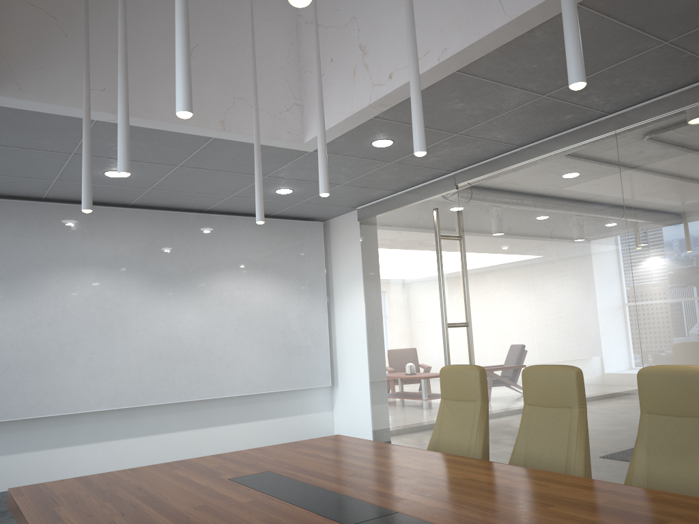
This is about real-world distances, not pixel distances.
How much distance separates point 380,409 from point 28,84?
5.69m

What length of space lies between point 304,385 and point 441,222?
3.20 meters

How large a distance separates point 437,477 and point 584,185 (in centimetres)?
356

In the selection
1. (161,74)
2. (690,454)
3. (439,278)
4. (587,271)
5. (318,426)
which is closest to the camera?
(690,454)

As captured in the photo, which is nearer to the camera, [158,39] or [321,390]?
[158,39]

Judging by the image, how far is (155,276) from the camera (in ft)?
25.3

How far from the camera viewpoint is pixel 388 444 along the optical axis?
4244 millimetres

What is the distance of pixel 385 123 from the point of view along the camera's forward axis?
17.5ft

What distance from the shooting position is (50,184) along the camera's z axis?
260 inches

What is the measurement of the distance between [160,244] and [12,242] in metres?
1.68

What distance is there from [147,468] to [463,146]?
163 inches

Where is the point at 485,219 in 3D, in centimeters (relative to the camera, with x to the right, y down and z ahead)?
(150, -47, 668)

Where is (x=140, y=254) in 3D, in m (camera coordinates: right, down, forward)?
(-2.65, -0.10, 7.66)

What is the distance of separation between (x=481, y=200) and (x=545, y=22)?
3.12m

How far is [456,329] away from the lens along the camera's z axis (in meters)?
7.01

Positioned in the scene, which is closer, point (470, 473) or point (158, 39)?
point (470, 473)

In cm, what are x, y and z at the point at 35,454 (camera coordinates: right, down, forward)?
(-357, 219, 689)

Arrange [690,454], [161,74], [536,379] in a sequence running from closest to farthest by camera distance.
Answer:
[690,454], [536,379], [161,74]

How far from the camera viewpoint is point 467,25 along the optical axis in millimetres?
3956

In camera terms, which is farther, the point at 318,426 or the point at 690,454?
the point at 318,426

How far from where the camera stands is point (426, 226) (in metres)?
7.48

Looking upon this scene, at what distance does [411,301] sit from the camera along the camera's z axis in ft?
25.2

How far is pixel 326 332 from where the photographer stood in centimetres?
905
